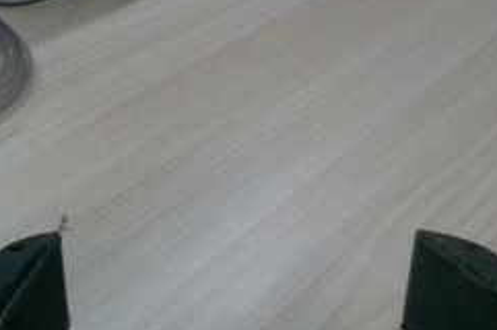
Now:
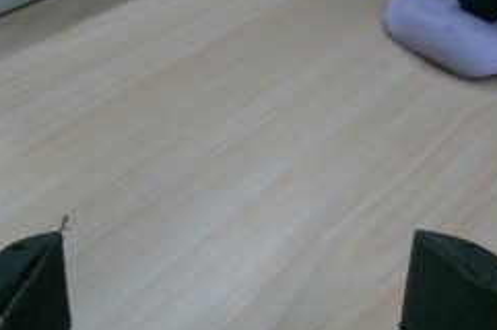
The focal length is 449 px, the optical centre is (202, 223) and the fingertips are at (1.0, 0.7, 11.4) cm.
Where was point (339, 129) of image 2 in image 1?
[394, 115]
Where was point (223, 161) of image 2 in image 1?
[278, 144]
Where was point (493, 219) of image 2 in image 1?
out of view
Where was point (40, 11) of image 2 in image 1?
out of view
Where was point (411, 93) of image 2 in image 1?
[468, 80]
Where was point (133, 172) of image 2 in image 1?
[187, 152]
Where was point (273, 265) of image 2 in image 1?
[331, 248]
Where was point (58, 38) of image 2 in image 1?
[109, 19]
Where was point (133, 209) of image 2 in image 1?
[189, 189]
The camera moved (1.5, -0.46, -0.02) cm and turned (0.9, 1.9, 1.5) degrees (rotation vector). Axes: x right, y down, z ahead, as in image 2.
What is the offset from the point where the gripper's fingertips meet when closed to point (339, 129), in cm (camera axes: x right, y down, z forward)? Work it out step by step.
Same point in image 1: (394, 115)
Lens distortion: small
Without the rotation = (394, 115) rotated by (-0.9, -1.9, -1.5) degrees = (373, 119)
Disparity in x = 373 − 339 = 34 px
Pixels from centre = 373 − 202 = 171 px
Depth = (focal length × move right − pixels from centre × move ahead) / disparity = (449 × 1.5 − 171 × (-0.02)) / 34 = (673.5 − (-3.42)) / 34 = 676.92 / 34 = 19.9 cm
Right of the camera = (x − centre x) × depth / focal length = (339 − 202) × 19.9 / 449 = 6.1 cm
Down from the camera = (y − centre y) × depth / focal length = (129 − 223) × 19.9 / 449 = -4.2 cm
From the fingertips = (right, down, depth) − fingertips = (6.1, -4.2, 19.9) − (1.0, 0.7, 11.4) = (5.1, -4.9, 8.5) cm
Is that point where the fingertips would close? no
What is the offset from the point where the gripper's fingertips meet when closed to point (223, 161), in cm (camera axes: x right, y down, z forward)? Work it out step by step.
Same point in image 1: (278, 144)
Lens distortion: small
Without the rotation = (278, 144) rotated by (-0.9, -1.9, -1.5) degrees = (261, 150)
Disparity in x = 261 − 223 = 38 px
Pixels from centre = 261 − 202 = 59 px
Depth = (focal length × move right − pixels from centre × move ahead) / disparity = (449 × 1.5 − 59 × (-0.02)) / 38 = (673.5 − (-1.18)) / 38 = 674.68 / 38 = 17.8 cm
Right of the camera = (x − centre x) × depth / focal length = (223 − 202) × 17.8 / 449 = 0.8 cm
Down from the camera = (y − centre y) × depth / focal length = (161 − 223) × 17.8 / 449 = -2.5 cm
From the fingertips = (right, down, depth) − fingertips = (0.8, -2.5, 17.8) − (1.0, 0.7, 11.4) = (-0.2, -3.2, 6.4) cm
Is that point where the fingertips would close? no
